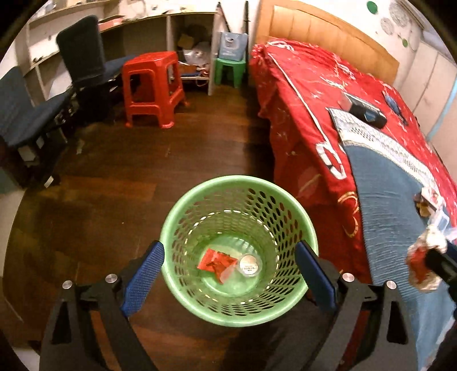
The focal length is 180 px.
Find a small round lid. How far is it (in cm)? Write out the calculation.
Location: (249, 266)
Opposite edges: (241, 273), (256, 258)
Apparent size = √((256 - 241)² + (273 - 258)²) = 21 px
Actual size ≈ 5.7 cm
Distance = focal length · actual size / apparent size = 180 · 5.7 / 21 = 48.9 cm
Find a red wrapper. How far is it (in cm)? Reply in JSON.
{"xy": [217, 260], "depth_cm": 45.5}
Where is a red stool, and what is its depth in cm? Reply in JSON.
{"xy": [154, 85], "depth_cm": 80.5}
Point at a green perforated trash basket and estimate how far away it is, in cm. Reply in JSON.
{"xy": [302, 229], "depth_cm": 30.3}
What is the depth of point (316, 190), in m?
0.35
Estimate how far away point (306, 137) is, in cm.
37.5
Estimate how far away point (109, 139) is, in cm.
93.4
